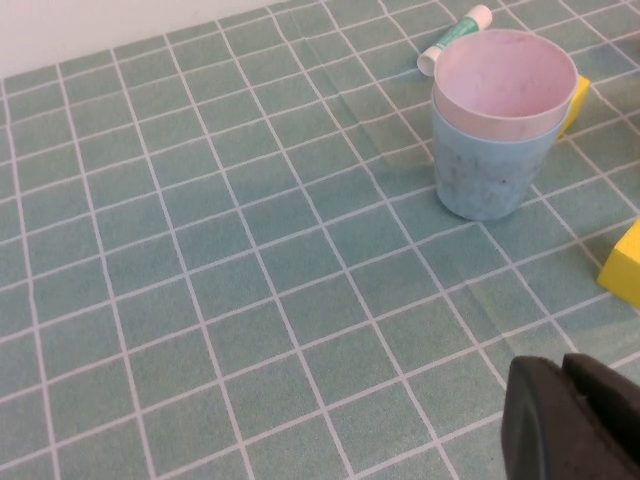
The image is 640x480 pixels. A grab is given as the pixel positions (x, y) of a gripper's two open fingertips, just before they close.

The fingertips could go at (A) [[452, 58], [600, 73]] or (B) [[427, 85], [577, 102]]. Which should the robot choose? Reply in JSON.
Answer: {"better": "B", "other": "slips"}

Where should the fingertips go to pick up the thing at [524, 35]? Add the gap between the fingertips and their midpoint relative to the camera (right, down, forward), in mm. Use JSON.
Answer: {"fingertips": [[421, 101], [576, 123]], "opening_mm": 90, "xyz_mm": [103, -81, 363]}

